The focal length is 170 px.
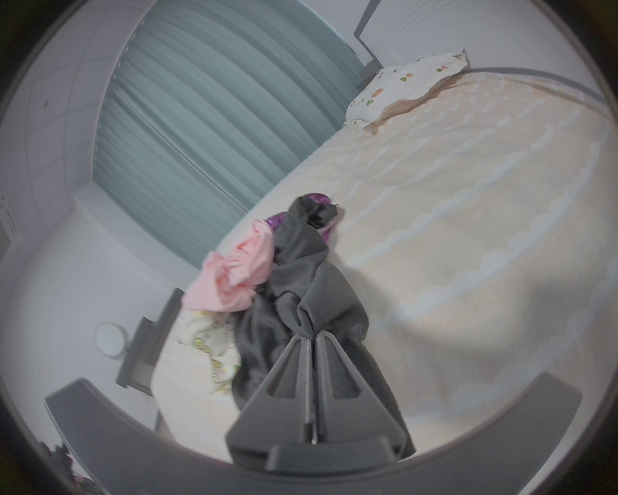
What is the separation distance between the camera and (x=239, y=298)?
225 millimetres

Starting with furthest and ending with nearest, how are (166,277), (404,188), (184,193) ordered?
1. (166,277)
2. (184,193)
3. (404,188)

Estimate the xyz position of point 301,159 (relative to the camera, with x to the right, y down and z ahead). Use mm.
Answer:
(-64, -787, 1385)

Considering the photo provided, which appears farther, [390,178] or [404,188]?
[390,178]

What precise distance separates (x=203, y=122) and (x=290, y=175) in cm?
108.1

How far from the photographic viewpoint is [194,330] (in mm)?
207

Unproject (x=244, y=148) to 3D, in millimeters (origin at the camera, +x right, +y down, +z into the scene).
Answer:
(-575, -899, 1317)

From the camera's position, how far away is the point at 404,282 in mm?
133

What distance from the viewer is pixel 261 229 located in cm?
32.7

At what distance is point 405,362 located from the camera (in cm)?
9.4

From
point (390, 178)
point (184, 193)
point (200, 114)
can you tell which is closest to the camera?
point (390, 178)

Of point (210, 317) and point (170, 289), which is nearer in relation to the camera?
point (210, 317)

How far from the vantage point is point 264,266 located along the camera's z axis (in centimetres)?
24.4

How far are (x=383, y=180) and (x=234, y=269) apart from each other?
10.70 inches

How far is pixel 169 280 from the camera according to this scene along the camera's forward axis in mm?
2059

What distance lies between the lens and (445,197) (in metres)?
0.143

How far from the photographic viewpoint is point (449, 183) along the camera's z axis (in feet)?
0.482

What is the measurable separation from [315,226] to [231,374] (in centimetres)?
26.5

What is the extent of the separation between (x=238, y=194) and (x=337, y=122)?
1174 mm

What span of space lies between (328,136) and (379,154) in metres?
1.193

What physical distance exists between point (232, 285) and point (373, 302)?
187 mm

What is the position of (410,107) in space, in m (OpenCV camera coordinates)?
(0.304, -0.414, 0.351)

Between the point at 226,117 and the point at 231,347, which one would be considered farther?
the point at 226,117
